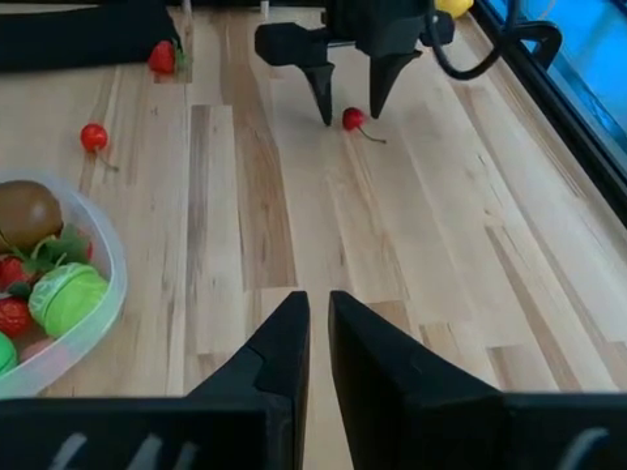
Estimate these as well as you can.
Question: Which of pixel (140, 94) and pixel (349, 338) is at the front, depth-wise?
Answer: pixel (349, 338)

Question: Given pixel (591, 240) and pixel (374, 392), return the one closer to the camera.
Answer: pixel (374, 392)

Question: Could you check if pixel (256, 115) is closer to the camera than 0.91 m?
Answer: yep

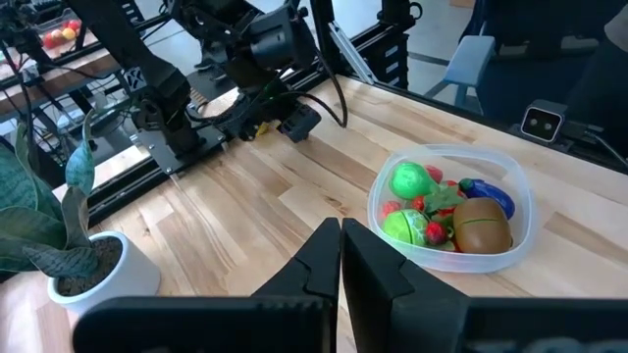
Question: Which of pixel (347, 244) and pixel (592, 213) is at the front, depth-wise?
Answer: pixel (347, 244)

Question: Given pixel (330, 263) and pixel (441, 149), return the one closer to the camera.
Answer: pixel (330, 263)

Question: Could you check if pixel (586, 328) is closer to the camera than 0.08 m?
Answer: yep

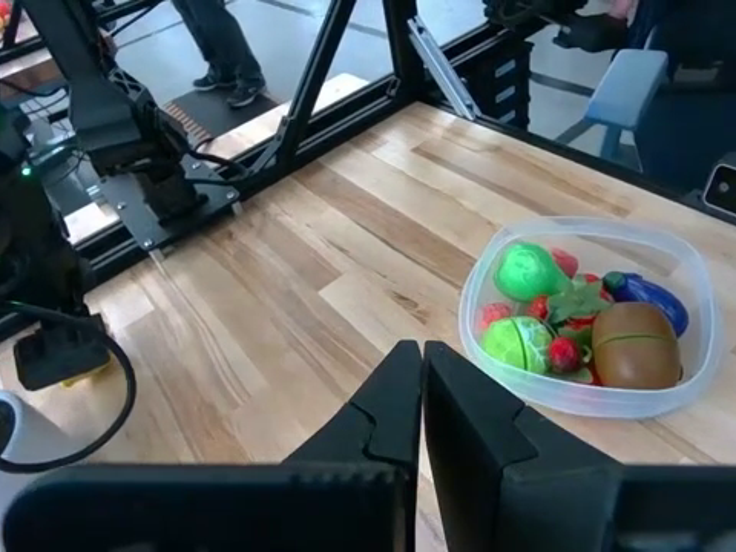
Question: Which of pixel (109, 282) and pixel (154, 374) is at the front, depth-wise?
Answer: pixel (154, 374)

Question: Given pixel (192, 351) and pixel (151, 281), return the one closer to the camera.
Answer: pixel (192, 351)

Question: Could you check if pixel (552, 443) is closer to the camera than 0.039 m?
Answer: nope

